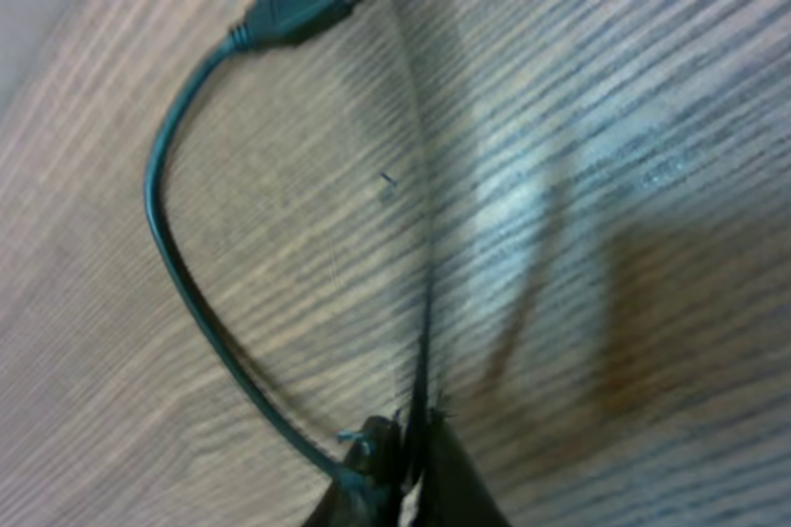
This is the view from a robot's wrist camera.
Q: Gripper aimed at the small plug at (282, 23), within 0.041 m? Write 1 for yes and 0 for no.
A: 0
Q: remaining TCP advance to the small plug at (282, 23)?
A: ~3.4 in
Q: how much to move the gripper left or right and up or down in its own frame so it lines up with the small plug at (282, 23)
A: left 1.6 in, up 3.0 in
